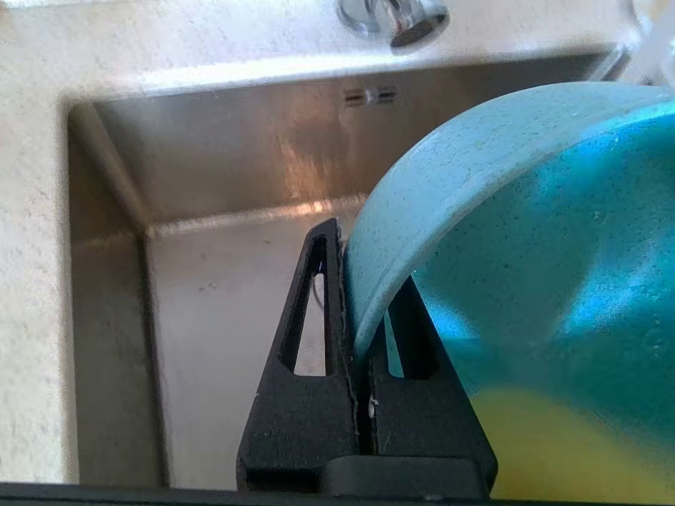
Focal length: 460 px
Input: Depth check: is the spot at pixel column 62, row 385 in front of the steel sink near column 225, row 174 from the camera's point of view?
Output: Yes
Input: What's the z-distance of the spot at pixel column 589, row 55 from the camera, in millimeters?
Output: The depth is 456 millimeters.
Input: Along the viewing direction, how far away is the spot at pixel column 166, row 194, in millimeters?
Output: About 459 millimeters.
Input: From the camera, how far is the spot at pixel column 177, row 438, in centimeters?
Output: 43.6 centimeters or so.
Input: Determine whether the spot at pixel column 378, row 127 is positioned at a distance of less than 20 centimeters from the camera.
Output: No
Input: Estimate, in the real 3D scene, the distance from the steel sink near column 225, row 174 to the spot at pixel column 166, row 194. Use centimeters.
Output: The distance is about 6.5 centimeters.
